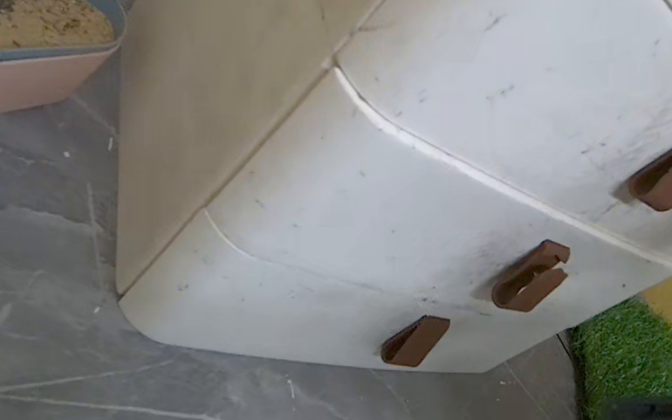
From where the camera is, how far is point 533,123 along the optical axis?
0.18 m

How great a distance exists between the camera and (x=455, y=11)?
0.16 metres

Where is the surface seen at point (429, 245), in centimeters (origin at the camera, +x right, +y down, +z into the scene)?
(4.0, 1.4, 23.3)

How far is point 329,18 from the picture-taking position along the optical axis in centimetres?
18.2

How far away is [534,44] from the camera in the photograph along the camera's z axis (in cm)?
15.9

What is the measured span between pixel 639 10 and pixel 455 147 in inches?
2.57

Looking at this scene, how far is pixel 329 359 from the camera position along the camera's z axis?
1.039 feet

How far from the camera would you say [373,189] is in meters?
0.20

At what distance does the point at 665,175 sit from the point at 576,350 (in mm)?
343

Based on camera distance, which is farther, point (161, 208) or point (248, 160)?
point (161, 208)

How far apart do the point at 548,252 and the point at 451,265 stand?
1.72 inches

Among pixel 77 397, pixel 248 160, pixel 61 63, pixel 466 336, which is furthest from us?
pixel 466 336

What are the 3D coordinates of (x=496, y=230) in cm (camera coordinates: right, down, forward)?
(6.6, 0.8, 23.0)

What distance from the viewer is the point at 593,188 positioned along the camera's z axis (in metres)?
0.22

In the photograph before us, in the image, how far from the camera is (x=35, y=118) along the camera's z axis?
29.2cm

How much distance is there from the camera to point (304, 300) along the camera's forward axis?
0.26 metres

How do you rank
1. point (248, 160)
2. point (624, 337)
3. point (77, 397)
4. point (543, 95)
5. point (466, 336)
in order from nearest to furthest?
point (543, 95), point (248, 160), point (77, 397), point (466, 336), point (624, 337)

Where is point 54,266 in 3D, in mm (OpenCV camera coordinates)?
(-113, 23, 260)

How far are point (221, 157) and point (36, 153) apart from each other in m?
0.11

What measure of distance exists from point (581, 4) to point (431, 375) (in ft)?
0.88

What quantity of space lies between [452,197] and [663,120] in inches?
3.06

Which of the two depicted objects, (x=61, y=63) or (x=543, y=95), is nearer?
(x=543, y=95)
